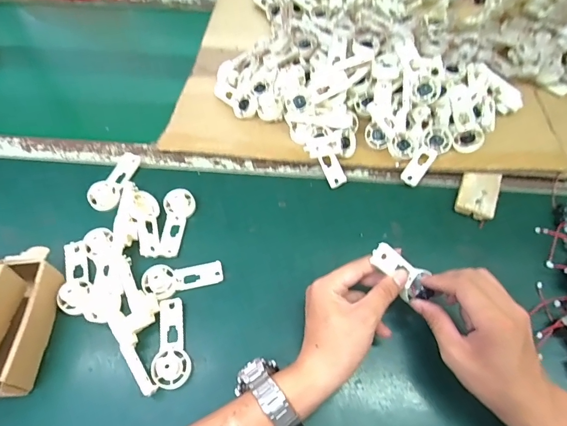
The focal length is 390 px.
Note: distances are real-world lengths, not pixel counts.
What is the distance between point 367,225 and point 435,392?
210 mm

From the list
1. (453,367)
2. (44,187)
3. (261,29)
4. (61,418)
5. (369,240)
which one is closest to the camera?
(453,367)

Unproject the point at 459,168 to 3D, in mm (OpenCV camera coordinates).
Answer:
(249, -63, 546)

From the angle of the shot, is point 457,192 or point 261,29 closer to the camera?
point 457,192

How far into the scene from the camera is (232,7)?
0.776 meters

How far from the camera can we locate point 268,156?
22.55 inches

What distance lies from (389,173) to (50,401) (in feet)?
1.629

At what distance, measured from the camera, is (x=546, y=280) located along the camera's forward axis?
469 mm

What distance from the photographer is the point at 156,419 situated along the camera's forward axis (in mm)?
403

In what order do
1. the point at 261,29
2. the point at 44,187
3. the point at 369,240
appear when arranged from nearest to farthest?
the point at 369,240 < the point at 44,187 < the point at 261,29

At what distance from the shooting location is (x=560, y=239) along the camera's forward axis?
1.563 ft

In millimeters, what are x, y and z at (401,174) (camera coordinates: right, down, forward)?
(166, -55, 544)

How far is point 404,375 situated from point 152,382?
0.881 ft

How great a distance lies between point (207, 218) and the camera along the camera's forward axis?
522mm

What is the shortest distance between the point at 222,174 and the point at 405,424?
382 mm

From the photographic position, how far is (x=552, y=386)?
343 millimetres

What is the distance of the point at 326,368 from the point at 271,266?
0.520 feet

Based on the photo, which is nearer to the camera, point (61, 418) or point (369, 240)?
point (61, 418)

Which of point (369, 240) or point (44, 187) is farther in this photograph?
point (44, 187)

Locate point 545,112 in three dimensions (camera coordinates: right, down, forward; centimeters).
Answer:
(40.4, -15.6, 59.5)

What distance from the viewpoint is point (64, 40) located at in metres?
0.805

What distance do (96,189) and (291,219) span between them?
26.5 cm

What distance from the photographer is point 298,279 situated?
1.537ft
